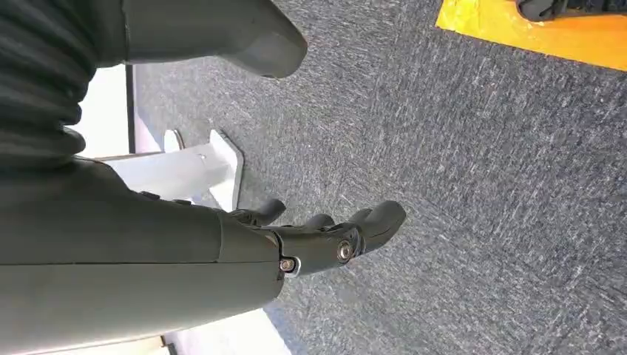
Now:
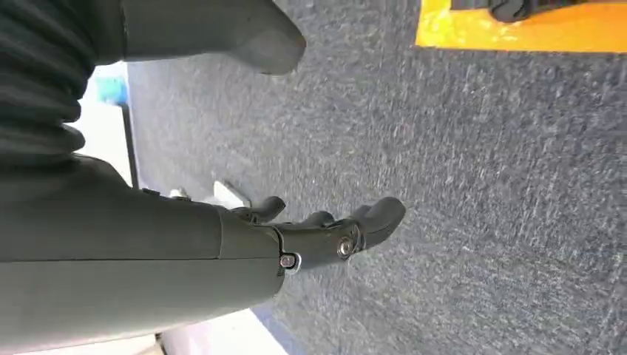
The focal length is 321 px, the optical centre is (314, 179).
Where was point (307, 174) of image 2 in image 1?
[303, 138]
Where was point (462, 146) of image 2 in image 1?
[459, 138]
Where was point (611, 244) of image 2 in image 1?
[575, 256]
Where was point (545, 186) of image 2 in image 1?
[529, 191]
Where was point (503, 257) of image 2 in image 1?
[475, 250]
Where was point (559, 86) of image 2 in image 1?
[567, 96]
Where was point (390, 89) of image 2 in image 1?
[401, 67]
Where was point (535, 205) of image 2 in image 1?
[516, 208]
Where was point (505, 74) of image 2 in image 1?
[517, 74]
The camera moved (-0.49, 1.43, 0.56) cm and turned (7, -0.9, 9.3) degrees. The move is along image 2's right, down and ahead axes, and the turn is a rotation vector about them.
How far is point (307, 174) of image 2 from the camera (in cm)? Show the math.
Same point in image 1: (303, 138)
Lens distortion: small
With the camera's turn undone = (303, 138) rotated by (-7, 0.9, -9.3) degrees = (305, 179)
Shift in y = 179 − 174 = 5 px, too small to triangulate
Estimated depth ≈ 96.6 cm
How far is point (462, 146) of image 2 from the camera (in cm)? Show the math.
Same point in image 1: (459, 138)
Lens distortion: small
With the camera's turn undone = (459, 138) rotated by (-7, 0.9, -9.3) degrees = (458, 154)
Shift in y = 154 − 146 = 8 px, too small to triangulate
Estimated depth ≈ 61.3 cm
